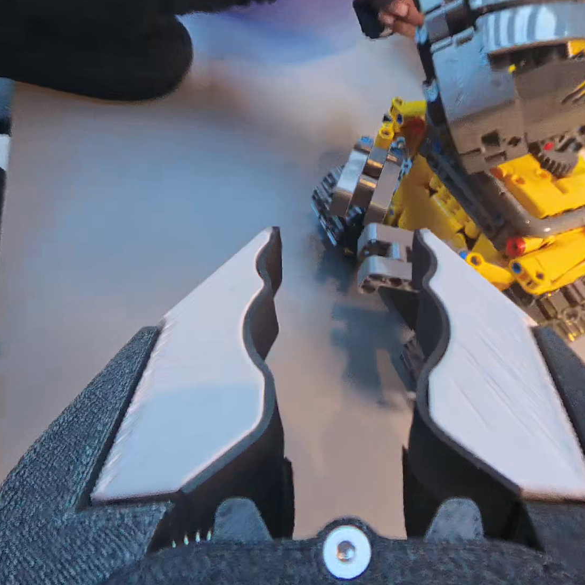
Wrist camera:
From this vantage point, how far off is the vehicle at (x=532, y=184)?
roughly 17.6cm
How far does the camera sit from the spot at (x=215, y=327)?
roughly 9.6cm
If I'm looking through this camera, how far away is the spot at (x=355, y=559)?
roughly 5.4cm
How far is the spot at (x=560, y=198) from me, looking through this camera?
roughly 17.2cm
